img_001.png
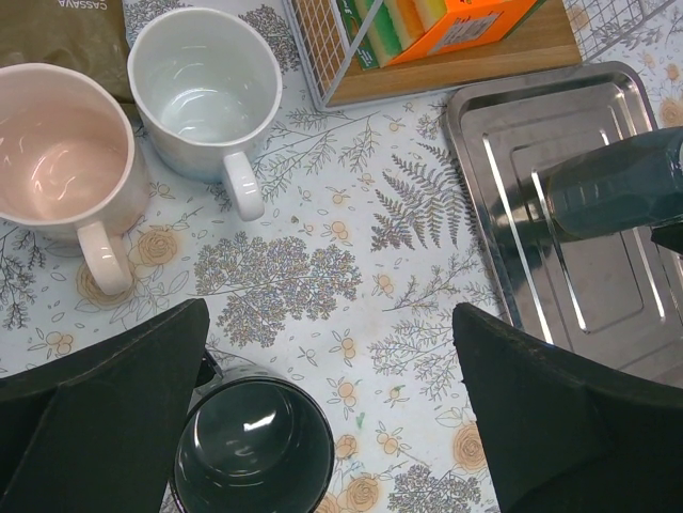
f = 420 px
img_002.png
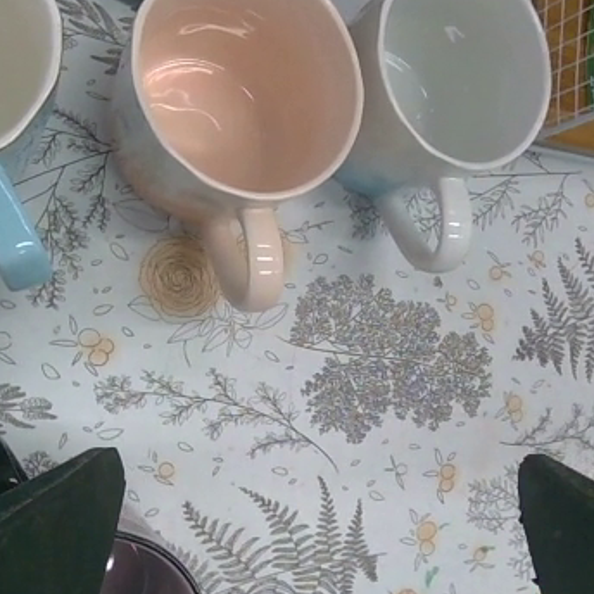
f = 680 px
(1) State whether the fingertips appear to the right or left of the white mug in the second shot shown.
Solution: Left.
